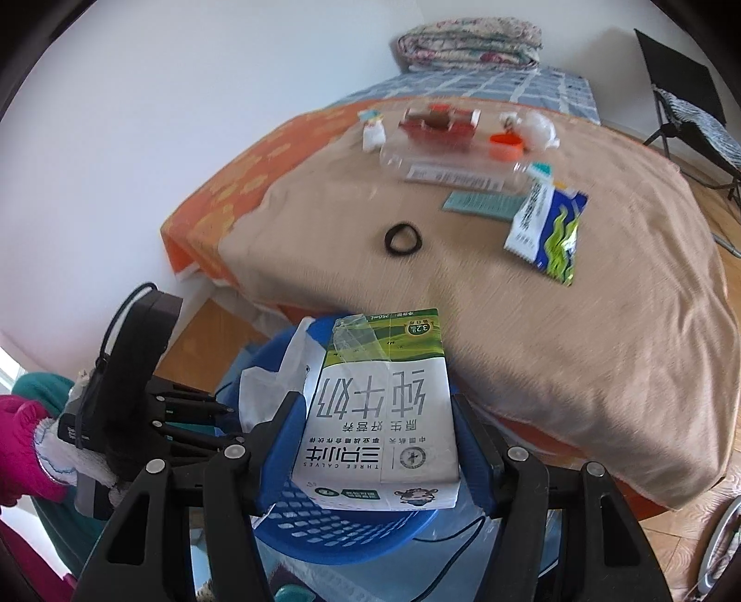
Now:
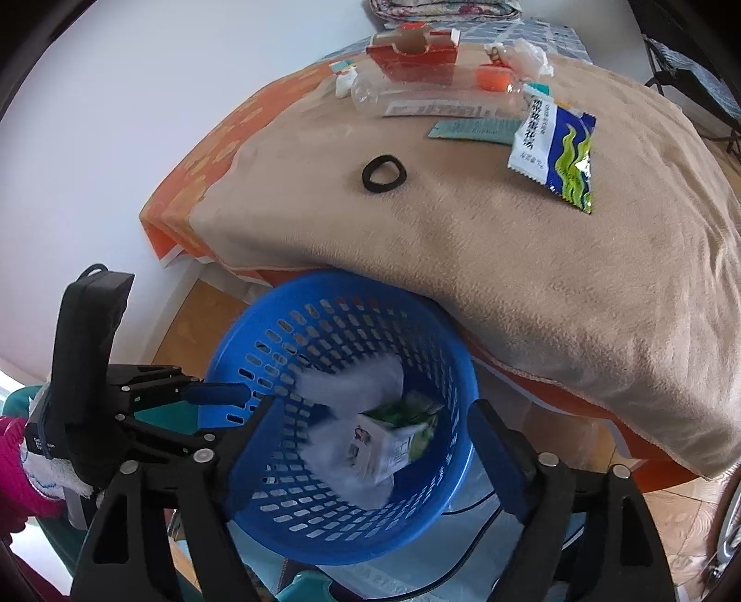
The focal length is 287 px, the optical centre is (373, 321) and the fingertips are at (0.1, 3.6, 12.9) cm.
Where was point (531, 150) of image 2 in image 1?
[526, 231]
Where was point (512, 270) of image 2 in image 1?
[498, 333]
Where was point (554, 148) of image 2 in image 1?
[545, 229]
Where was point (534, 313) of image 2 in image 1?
[512, 367]
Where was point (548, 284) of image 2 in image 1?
[525, 345]
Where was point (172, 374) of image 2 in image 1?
[206, 400]
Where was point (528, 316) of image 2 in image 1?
[507, 368]
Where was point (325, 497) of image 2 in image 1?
[320, 513]
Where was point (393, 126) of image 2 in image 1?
[413, 191]
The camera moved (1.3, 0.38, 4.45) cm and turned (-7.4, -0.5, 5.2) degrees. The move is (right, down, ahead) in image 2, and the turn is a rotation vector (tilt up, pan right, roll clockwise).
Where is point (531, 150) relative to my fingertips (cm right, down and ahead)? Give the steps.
Same point in image 1: (526, 231)
Lens distortion: too large to triangulate
Estimated depth ≈ 14.0 cm
Right of the camera ≈ 10.3 cm
Down from the camera ≈ -11.1 cm
Offset = (right, down, depth) - fingertips = (10.3, -11.1, 14.0) - (0.1, 3.6, 12.9) = (10.2, -14.7, 1.1) cm
Is that point where the fingertips would close? no
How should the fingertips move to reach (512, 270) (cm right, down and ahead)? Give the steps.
Same point in image 1: (498, 333)
Lens distortion: too large to triangulate
Estimated depth ≈ 14.2 cm
Right of the camera ≈ 7.6 cm
Down from the camera ≈ -2.8 cm
Offset = (right, down, depth) - fingertips = (7.6, -2.8, 14.2) - (0.1, 3.6, 12.9) = (7.5, -6.4, 1.3) cm
Is that point where the fingertips would close? no
